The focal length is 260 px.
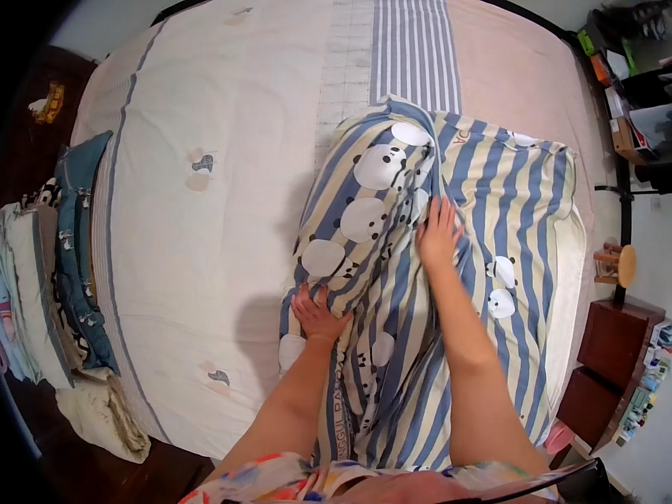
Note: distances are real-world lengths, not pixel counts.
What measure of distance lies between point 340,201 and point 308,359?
324 millimetres

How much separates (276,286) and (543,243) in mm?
727

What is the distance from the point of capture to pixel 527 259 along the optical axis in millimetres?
543

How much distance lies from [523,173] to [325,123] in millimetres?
533

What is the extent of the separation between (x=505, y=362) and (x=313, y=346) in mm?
541

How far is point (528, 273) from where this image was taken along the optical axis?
0.546 metres

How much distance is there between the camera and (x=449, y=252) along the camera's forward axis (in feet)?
1.635

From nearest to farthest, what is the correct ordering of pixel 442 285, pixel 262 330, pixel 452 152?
pixel 442 285 → pixel 452 152 → pixel 262 330

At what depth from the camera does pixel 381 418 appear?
58.0 centimetres

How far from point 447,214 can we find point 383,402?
49.5cm

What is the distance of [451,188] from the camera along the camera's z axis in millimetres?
545

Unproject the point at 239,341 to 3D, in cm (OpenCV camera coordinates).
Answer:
(-26.9, 23.9, 64.1)

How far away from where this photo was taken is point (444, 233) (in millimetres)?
516

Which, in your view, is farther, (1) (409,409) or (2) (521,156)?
(1) (409,409)

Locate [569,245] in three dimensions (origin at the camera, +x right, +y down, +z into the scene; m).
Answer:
(0.693, -0.027, 0.539)

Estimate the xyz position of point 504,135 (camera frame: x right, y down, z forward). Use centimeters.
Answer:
(43.9, -32.7, 53.6)

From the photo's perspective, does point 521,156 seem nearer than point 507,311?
Yes

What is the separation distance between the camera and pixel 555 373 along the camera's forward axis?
56.8 centimetres

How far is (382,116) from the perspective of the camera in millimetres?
446

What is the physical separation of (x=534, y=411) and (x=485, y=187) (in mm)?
781

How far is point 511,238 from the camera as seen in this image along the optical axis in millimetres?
542

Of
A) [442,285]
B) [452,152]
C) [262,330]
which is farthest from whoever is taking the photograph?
[262,330]
